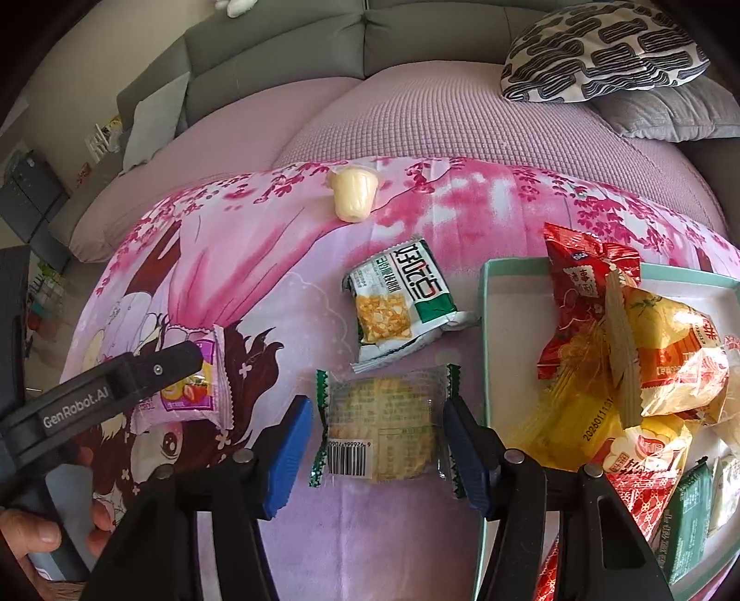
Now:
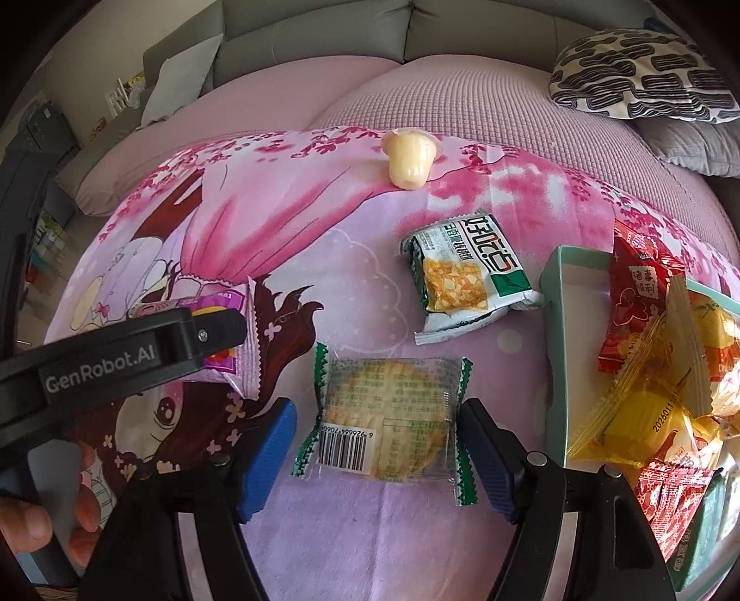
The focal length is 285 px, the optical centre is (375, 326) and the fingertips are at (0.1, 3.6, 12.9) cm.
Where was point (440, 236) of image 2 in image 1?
[372, 271]
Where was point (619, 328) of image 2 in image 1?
[560, 332]
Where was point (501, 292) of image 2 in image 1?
[423, 318]
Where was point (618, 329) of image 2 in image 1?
[559, 333]
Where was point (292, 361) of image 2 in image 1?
[262, 395]
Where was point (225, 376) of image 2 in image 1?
[204, 413]
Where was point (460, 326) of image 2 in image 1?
[389, 354]
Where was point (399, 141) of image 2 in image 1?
[340, 179]
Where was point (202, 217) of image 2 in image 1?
[182, 271]
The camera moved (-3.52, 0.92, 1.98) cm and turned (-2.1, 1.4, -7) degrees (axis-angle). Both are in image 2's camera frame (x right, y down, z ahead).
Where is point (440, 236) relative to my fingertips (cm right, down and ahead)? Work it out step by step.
Same point in image 1: (372, 271)
Lens distortion: small
Without the rotation = (372, 271) rotated by (2.1, -1.4, 7) degrees = (372, 260)
Shift in x = 372 − 440 = -68 px
Pixels from centre = 372 − 375 = -3 px
Depth = (focal length × move right − pixels from centre × move ahead) / shift = (285 × (-3.52) − (-3) × 1.98) / (-68) = (-1003.2 − (-5.94)) / (-68) = -997.26 / (-68) = 14.7 cm
Right of the camera ≈ 3.5 cm
Down from the camera ≈ -4.9 cm
Offset = (right, down, depth) − fingertips = (3.5, -4.9, 14.7) − (0.1, 3.6, 12.9) = (3.4, -8.5, 1.8) cm
Is that point where the fingertips would close? no
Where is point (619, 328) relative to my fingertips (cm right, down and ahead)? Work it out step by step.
Same point in image 1: (560, 332)
Lens distortion: too large to triangulate
Estimated depth ≈ 11.0 cm
Right of the camera ≈ 13.0 cm
Down from the camera ≈ 0.1 cm
Offset = (right, down, depth) − fingertips = (13.0, 0.1, 11.0) − (0.1, 3.6, 12.9) = (12.9, -3.5, -1.9) cm
Is that point where the fingertips would close? no
